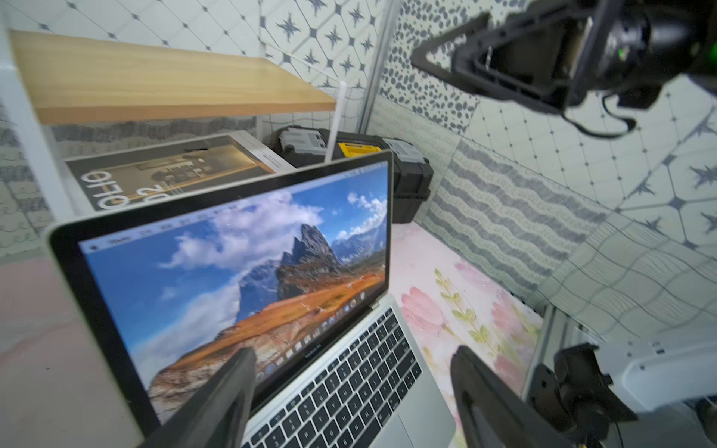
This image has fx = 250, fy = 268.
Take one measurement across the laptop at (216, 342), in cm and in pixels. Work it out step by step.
Physical size ≈ 31.8 cm
Edges: (109, 367), (395, 302)
Apparent size = √((395 - 109)² + (367 - 302)²) = 293 px
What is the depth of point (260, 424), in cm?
24.4
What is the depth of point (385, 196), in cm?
34.0
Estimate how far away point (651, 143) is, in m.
0.46
